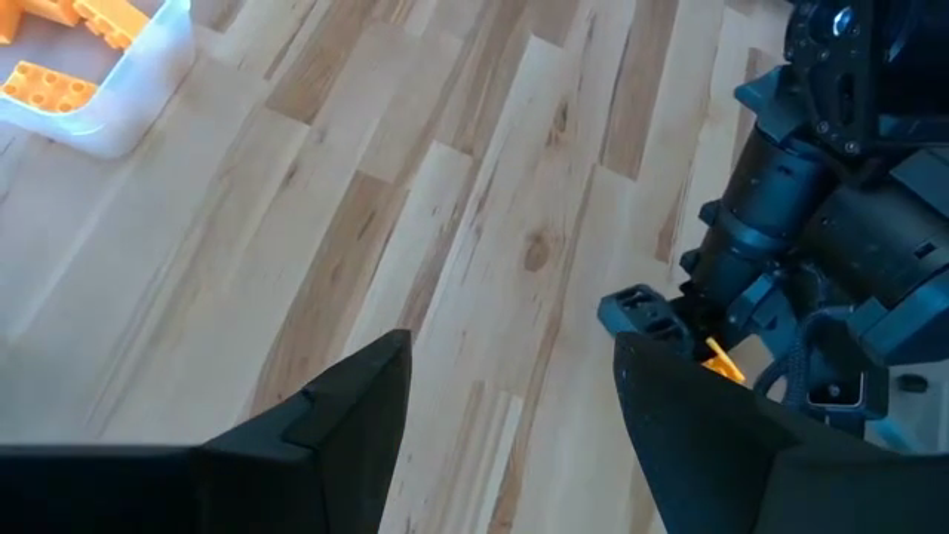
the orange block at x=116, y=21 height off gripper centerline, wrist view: Up by 4 in.
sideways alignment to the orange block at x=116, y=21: Left by 10 in.
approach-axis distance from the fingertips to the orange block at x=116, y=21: 10 in.
